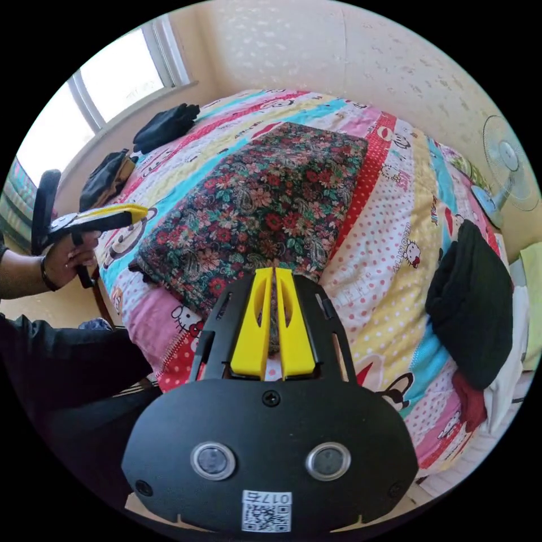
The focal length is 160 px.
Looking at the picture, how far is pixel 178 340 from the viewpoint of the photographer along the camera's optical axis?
20.1 centimetres

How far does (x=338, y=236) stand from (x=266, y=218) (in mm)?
128

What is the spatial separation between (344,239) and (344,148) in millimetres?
250

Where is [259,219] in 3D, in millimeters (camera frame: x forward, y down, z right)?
(229, -86, -19)

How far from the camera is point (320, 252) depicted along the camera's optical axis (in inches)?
9.25

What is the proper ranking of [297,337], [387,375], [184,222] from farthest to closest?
[184,222]
[387,375]
[297,337]

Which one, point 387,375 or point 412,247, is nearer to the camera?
point 387,375

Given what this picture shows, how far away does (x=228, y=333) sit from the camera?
72mm

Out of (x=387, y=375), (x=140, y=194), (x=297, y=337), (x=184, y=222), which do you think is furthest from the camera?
(x=140, y=194)

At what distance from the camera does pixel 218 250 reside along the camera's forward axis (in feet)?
0.734

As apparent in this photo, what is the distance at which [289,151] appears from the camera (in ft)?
0.927

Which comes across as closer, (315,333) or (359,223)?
(315,333)

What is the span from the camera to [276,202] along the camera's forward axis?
0.238 metres

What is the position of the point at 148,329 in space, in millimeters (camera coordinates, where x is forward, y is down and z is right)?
(205, 88, -205)

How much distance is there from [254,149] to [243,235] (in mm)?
224

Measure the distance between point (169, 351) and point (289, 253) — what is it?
0.240 m

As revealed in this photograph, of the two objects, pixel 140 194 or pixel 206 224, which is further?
pixel 140 194

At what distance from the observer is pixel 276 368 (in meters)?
0.187

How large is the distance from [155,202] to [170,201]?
6.2 centimetres

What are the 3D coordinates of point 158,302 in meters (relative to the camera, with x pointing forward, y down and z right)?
(0.223, 0.043, -0.190)

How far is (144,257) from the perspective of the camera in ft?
0.732

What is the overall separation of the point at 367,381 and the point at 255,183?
1.148 ft

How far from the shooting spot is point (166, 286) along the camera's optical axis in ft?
0.722
